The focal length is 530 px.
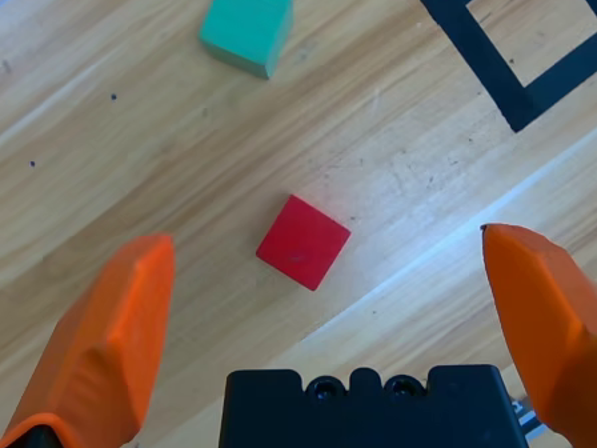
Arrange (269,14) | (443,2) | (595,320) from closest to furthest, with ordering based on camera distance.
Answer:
(595,320)
(269,14)
(443,2)

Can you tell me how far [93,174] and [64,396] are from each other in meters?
0.268

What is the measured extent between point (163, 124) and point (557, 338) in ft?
0.901

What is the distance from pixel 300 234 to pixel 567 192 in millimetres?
173

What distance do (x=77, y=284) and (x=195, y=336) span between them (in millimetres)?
82

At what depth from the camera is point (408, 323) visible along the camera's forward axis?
333mm

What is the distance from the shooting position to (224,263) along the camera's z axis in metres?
0.331

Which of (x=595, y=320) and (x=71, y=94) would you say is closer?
(x=595, y=320)

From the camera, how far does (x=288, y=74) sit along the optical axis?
324 millimetres

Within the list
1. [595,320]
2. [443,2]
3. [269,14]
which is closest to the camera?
[595,320]

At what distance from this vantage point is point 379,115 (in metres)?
0.325

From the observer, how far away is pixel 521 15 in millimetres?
320

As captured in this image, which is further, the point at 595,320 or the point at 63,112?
the point at 63,112

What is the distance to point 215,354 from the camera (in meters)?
0.335

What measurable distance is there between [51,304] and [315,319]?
0.169 meters

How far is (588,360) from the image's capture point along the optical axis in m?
0.095

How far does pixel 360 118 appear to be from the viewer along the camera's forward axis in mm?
325

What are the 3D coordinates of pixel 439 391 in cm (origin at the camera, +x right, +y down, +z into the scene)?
(2.1, 2.4, 7.7)

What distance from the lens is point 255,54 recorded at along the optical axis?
28.3cm

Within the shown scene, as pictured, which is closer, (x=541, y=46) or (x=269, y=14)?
(x=269, y=14)

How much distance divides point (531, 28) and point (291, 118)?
15.8 cm

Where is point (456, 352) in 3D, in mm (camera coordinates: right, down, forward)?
(100, 82, 334)

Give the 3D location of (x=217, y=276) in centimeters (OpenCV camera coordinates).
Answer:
(-5.1, 3.3, 33.2)
